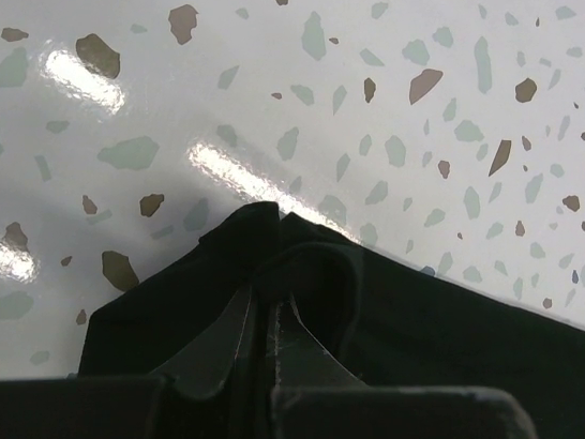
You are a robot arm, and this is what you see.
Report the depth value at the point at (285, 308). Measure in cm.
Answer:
11.6
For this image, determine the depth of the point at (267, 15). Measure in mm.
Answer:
196
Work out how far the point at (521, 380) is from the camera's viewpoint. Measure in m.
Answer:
0.293
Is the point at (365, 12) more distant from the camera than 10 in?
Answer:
no
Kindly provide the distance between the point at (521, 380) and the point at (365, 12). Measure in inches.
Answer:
10.5
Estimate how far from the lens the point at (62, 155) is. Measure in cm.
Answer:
17.1
